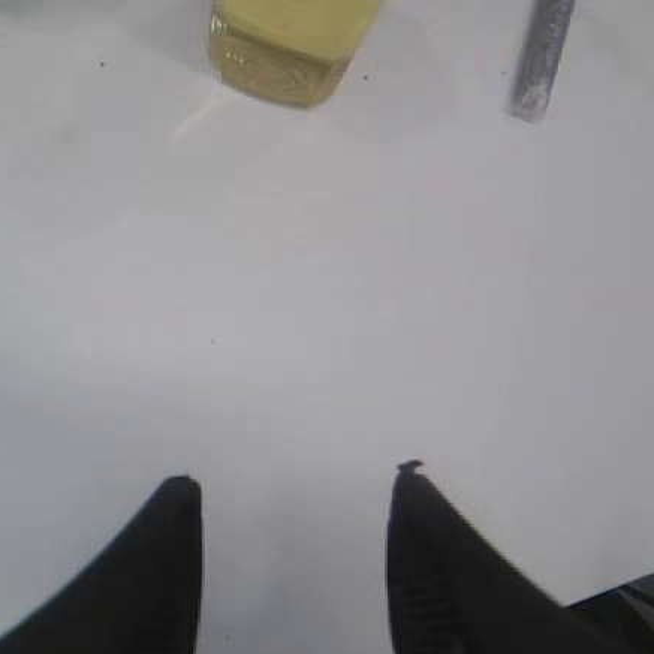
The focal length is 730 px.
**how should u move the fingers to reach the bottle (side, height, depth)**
0.1 inches to the left, 2.9 inches up, 8.1 inches forward

